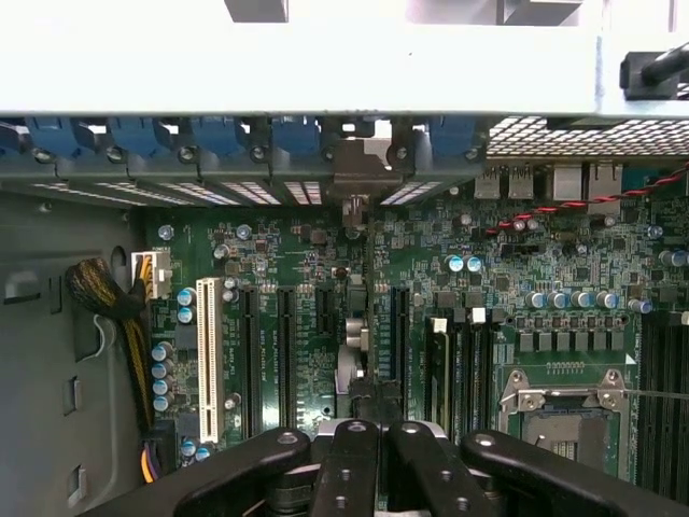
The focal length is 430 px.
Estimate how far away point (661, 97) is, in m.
0.084
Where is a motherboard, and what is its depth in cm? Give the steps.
Location: (508, 329)
Opposite edges: (151, 321), (641, 337)
Apparent size = sqrt((641 - 151)**2 + (337 - 321)**2) = 490 px
Physical size ~ 27.5 cm
Depth = focal length * physical size / apparent size = 430 * 27.5 / 490 = 24.1 cm
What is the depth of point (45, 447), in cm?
15.7
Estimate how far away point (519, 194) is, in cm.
21.8
